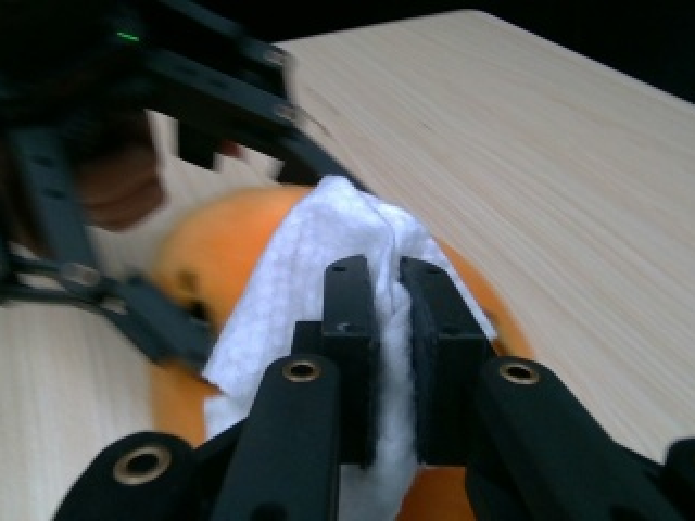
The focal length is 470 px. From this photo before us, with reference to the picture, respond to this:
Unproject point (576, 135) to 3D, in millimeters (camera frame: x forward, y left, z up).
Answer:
(403, -194, 106)

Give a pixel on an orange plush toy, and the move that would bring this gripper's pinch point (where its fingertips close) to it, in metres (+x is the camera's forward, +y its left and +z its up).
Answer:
(222, 244), offset (0.003, 0.036, 0.010)

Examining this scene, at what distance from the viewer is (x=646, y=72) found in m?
1.407

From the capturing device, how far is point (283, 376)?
6.6 cm

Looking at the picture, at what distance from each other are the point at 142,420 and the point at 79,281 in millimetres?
115

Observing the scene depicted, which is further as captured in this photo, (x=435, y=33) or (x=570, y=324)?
(x=435, y=33)

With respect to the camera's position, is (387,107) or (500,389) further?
(387,107)

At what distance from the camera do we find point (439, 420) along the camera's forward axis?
7.5 centimetres

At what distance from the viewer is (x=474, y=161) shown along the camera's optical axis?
36.7 cm

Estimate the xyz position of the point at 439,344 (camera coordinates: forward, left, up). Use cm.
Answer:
(7.2, -1.4, -1.3)

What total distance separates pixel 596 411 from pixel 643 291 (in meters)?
0.095

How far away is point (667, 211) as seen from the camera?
33.4 centimetres

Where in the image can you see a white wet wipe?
(320, 261)

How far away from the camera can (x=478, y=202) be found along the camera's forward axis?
330 mm

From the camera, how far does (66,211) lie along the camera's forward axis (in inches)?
4.70

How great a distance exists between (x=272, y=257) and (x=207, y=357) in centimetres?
2.5

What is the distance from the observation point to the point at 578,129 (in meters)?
0.412

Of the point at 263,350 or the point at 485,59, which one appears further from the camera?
the point at 485,59

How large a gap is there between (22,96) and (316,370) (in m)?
0.113
